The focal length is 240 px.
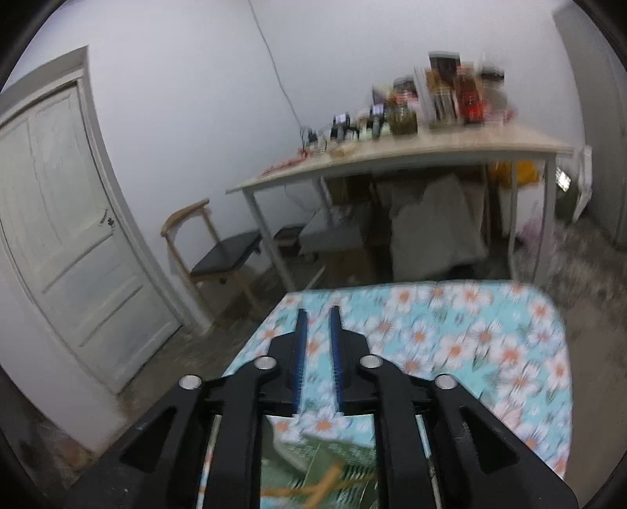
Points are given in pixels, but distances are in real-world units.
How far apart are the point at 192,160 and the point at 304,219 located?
3.710 ft

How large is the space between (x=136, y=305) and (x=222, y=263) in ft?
2.59

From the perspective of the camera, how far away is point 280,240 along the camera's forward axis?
5.628 feet

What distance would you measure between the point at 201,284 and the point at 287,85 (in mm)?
1920

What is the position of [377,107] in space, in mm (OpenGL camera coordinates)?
(278, 724, -979)

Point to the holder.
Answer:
[314,450]

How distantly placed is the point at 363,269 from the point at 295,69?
192.2 centimetres

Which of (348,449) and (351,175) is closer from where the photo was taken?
(348,449)

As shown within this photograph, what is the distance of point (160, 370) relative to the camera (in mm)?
1150

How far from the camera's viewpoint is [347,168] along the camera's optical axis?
26.79 inches

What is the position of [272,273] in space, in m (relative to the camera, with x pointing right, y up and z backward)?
(-0.353, -0.114, -1.759)

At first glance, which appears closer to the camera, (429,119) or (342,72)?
(429,119)

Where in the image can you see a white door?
[71,235]

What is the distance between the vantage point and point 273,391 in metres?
0.06

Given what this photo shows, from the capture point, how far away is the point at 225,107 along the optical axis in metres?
1.43

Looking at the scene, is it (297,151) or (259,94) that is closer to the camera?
(259,94)

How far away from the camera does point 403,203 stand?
115.4cm

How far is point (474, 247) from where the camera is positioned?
3.494 feet

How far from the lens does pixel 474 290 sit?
0.35m
